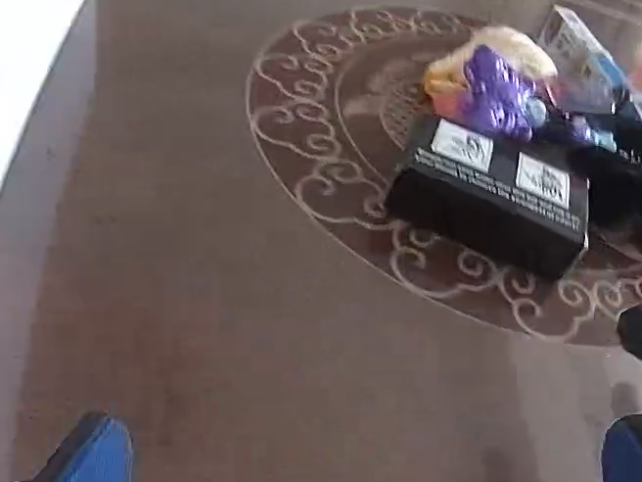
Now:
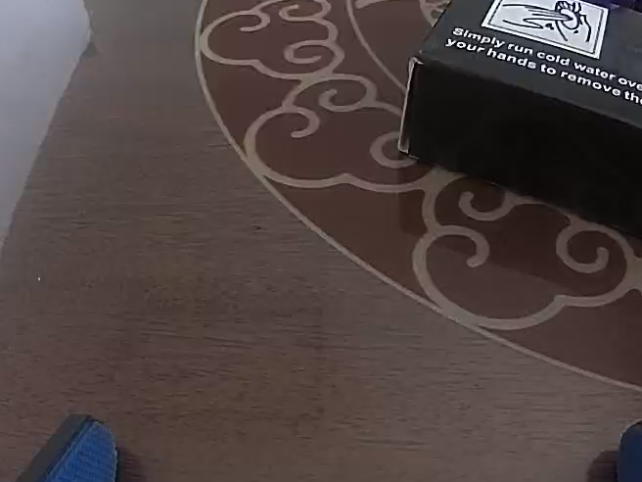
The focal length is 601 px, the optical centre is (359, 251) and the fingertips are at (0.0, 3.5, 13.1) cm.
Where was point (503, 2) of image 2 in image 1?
[440, 135]
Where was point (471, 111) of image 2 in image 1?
[422, 194]
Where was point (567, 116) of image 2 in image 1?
[469, 201]
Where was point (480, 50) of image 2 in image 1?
[430, 163]
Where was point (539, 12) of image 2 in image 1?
[458, 142]
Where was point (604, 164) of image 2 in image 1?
[484, 224]
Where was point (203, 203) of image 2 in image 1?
[279, 224]
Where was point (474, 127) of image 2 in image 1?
[422, 201]
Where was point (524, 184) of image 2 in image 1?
[441, 230]
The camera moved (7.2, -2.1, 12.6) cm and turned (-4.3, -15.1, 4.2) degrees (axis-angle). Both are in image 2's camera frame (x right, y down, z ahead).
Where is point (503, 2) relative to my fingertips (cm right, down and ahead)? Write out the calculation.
In image 1: (440, 135)
Lens distortion: too large to triangulate
Depth by eye ≈ 15.1 cm
Right of the camera ≈ 3.9 cm
Down from the camera ≈ -6.8 cm
Offset = (right, down, depth) − fingertips = (3.9, -6.8, 15.1) − (0.0, 3.5, 13.1) = (3.9, -10.3, 2.0) cm
Would the fingertips close on that exact spot? no
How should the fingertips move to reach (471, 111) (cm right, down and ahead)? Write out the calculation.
In image 1: (422, 194)
Lens distortion: small
Corrected for the turn = (422, 194) rotated by (4.3, 15.1, -4.2) degrees = (586, 132)
Disparity in x = 586 − 471 = 115 px
Pixels from centre = 586 − 359 = 227 px
Depth = (focal length × move right − pixels from centre × move ahead) ÷ disparity = (601 × 7.2 − 227 × 12.6) ÷ 115 = (4327.2 − 2860.2) ÷ 115 = 1467 ÷ 115 = 12.8 cm
Right of the camera ≈ 2.5 cm
Down from the camera ≈ -3.1 cm
Offset = (right, down, depth) − fingertips = (2.5, -3.1, 12.8) − (0.0, 3.5, 13.1) = (2.5, -6.6, -0.3) cm
Would the fingertips close on that exact spot? no
